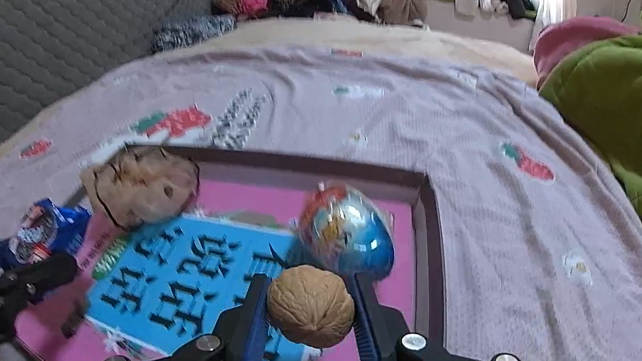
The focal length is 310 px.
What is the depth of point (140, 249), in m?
0.22
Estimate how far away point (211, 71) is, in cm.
56.2
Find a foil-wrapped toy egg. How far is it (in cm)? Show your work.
Position in the image: (341, 228)
Edge pixels: (310, 196), (388, 275)
Span in pixels = √((388 − 310)² + (275 − 196)²) = 111 px
Physical span ≈ 6.8 cm
Distance from the camera = focal length × physical span ÷ span in pixels = 310 × 6.8 ÷ 111 = 19.0 cm
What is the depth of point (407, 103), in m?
0.41
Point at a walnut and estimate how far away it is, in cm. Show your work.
Position in the image: (310, 305)
Edge pixels: (267, 294), (353, 317)
Span in pixels = √((353 − 267)² + (317 − 294)²) = 89 px
Physical span ≈ 3.0 cm
Distance from the camera = focal length × physical span ÷ span in pixels = 310 × 3.0 ÷ 89 = 10.4 cm
